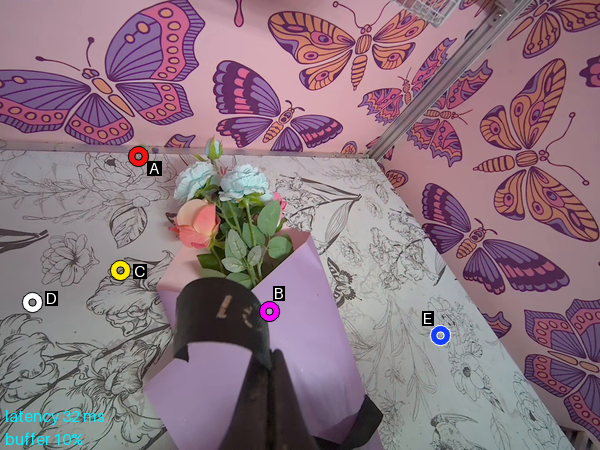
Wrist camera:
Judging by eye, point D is 0.234 m from the camera.
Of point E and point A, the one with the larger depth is point E.
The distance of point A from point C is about 0.192 m.
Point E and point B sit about 0.389 m from each other.
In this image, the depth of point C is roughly 0.293 m.
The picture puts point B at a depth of 0.325 m.
